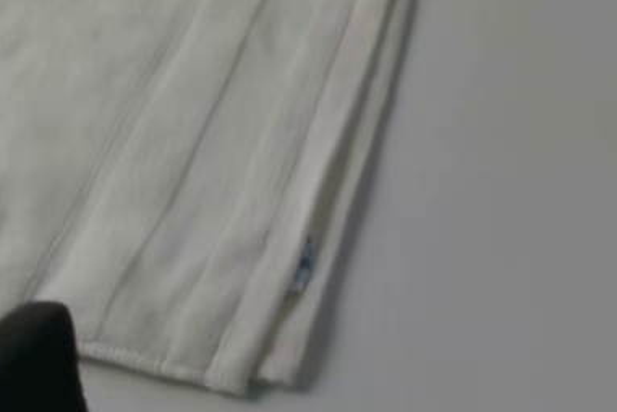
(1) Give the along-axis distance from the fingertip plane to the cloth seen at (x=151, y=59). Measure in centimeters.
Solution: Approximately 36.7 cm
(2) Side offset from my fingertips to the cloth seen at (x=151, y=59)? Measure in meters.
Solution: 0.142 m left
